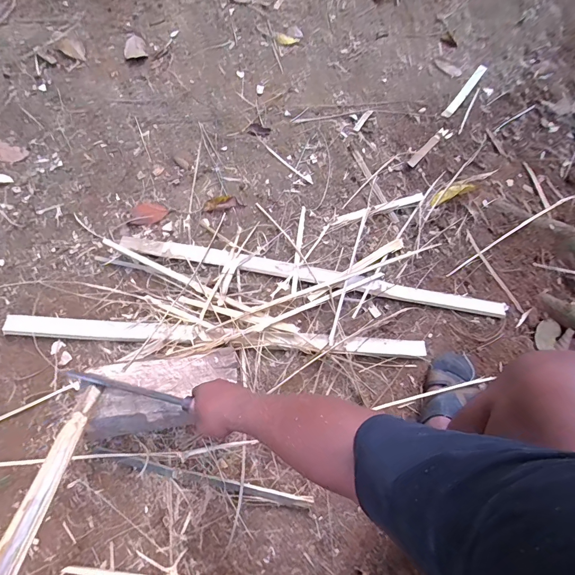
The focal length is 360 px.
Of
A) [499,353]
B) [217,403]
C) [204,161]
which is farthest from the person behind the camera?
[204,161]

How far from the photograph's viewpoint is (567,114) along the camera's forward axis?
47.20 inches

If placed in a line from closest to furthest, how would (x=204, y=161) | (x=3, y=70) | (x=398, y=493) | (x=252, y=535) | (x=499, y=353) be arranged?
(x=398, y=493) < (x=252, y=535) < (x=499, y=353) < (x=204, y=161) < (x=3, y=70)

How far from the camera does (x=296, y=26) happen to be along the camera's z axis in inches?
46.83

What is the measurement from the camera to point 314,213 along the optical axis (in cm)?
93.1

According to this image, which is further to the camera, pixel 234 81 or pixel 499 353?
pixel 234 81

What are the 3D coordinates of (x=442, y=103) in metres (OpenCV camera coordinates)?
(0.489, -0.580, 1.140)

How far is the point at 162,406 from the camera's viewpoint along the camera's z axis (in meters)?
0.615

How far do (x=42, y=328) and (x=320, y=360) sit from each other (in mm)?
590

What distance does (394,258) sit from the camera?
2.962 ft

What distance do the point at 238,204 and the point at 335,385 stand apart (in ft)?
1.603

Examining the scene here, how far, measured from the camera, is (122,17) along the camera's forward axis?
1.153 meters

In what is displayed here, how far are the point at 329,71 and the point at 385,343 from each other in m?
0.854

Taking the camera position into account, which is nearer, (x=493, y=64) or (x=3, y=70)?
(x=3, y=70)

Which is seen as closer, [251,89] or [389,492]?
[389,492]

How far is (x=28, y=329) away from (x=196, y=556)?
0.555 m

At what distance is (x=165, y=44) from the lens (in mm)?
1116

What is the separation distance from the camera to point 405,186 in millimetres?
1015

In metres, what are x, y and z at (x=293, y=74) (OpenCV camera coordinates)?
(0.017, -0.651, 1.104)

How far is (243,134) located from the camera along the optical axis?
0.976 m

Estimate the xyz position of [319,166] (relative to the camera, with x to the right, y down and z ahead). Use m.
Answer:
(0.085, -0.325, 0.973)

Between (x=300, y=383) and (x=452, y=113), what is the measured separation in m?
0.977

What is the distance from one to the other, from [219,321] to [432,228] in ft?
1.994
